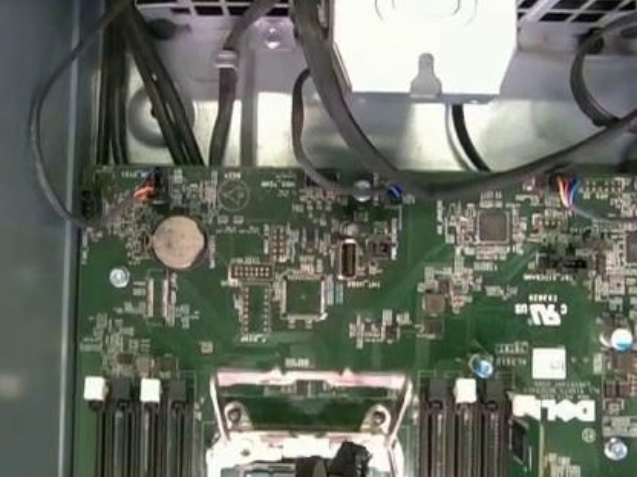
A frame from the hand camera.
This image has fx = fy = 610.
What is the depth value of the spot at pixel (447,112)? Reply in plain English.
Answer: The distance between the lens and the spot at pixel (447,112) is 25.7 cm.
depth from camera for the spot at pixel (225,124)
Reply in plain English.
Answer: The spot at pixel (225,124) has a depth from the camera of 25.2 cm.
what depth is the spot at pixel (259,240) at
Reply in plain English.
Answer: In this image, the depth of the spot at pixel (259,240) is roughly 23.9 cm.
